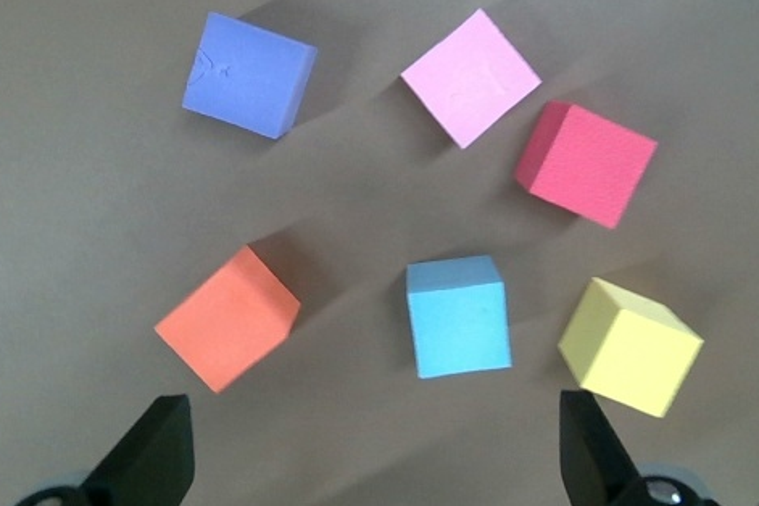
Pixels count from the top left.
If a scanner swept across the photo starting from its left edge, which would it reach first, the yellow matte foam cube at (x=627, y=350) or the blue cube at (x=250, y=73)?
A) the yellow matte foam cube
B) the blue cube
B)
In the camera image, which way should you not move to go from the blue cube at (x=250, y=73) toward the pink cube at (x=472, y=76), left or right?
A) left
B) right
A)
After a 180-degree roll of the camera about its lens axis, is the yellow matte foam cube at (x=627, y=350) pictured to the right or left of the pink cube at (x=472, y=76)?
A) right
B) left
B)
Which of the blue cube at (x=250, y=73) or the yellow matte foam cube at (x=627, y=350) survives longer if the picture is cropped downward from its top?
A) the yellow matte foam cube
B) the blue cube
A)
